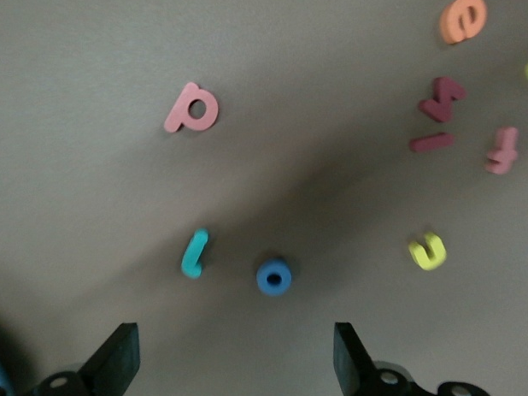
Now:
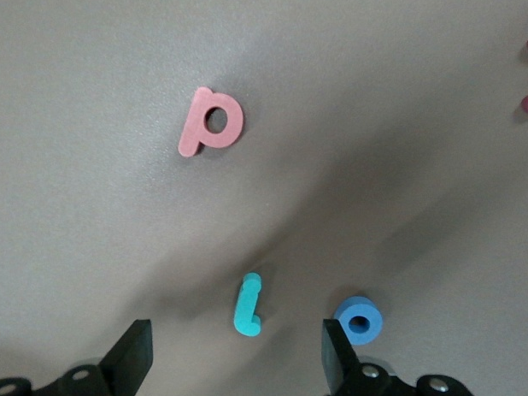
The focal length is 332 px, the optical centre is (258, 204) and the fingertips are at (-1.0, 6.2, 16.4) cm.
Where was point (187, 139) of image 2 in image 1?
[172, 119]
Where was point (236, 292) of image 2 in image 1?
[187, 242]
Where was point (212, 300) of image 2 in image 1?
[167, 245]
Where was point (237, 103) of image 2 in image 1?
[215, 99]
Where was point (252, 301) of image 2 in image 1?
[198, 251]
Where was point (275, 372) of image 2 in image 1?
[206, 309]
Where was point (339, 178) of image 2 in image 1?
[279, 170]
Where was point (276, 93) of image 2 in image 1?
[245, 98]
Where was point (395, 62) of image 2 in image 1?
[332, 96]
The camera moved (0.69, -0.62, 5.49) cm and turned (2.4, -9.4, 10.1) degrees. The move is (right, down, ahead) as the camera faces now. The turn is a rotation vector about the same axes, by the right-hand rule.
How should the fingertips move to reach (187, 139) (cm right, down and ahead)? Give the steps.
Match in image 1: (172, 119)
Lens distortion: small
Without the rotation = (172, 119) rotated by (-2.4, 9.4, -10.1) degrees = (217, 147)
Parallax in x = 217 − 187 = 30 px
Pixels from centre = 217 − 258 = -41 px
Depth = (focal length × move right − pixels from centre × move ahead) / parallax = (332 × 0.69 − (-41) × 5.49) / 30 = (229.08 − (-225.09)) / 30 = 454.17 / 30 = 15.1 cm
Right of the camera = (x − centre x) × depth / focal length = (187 − 258) × 15.1 / 332 = -3.2 cm
Down from the camera = (y − centre y) × depth / focal length = (139 − 204) × 15.1 / 332 = -3.0 cm
From the fingertips = (right, down, depth) − fingertips = (-3.2, -3.0, 15.1) − (-1.0, 6.2, 16.4) = (-2.2, -9.2, -1.3) cm
Would closing now pinch that exact spot? no
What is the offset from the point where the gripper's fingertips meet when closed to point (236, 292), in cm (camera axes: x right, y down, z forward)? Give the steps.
Match in image 1: (187, 242)
Lens distortion: small
Without the rotation = (187, 242) rotated by (-2.4, 9.4, -10.1) degrees = (251, 262)
Parallax in y = 262 − 292 = -30 px
Pixels from centre = 262 − 204 = 58 px
Depth = (focal length × move down − pixels from centre × move ahead) / parallax = (332 × (-0.62) − 58 × 5.49) / (-30) = (-205.84 − 318.42) / (-30) = -524.26 / (-30) = 17.5 cm
Right of the camera = (x − centre x) × depth / focal length = (236 − 258) × 17.5 / 332 = -1.2 cm
Down from the camera = (y − centre y) × depth / focal length = (292 − 204) × 17.5 / 332 = 4.6 cm
From the fingertips = (right, down, depth) − fingertips = (-1.2, 4.6, 17.5) − (-1.0, 6.2, 16.4) = (-0.2, -1.6, 1.1) cm
Would closing now pinch that exact spot? maybe
